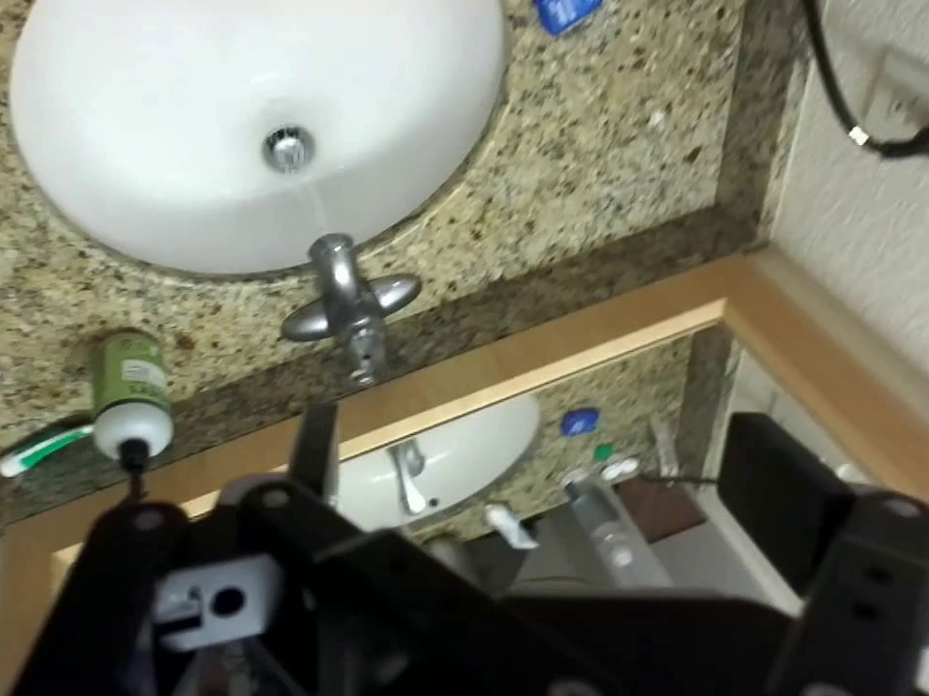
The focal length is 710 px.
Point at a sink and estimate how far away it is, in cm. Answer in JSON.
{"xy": [202, 107], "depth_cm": 58.0}
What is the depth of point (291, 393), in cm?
76.7
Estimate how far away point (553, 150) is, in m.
0.711
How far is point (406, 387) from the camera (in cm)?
74.3
